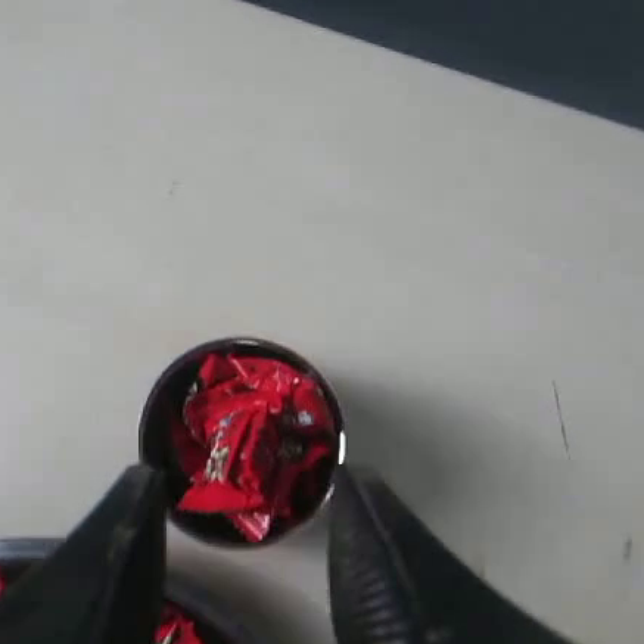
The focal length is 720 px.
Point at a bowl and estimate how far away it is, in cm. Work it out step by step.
Position in the image: (171, 389)
Opposite edges: (197, 346), (291, 531)
Size in the image = sqrt((291 - 197)^2 + (531 - 346)^2) = 208 px
Actual size ≈ 6.5 cm
Depth = focal length * actual size / size in the image = 720 * 6.5 / 208 = 22.5 cm
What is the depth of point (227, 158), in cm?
33.0
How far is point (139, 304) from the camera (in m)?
0.32
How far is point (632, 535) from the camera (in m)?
0.29
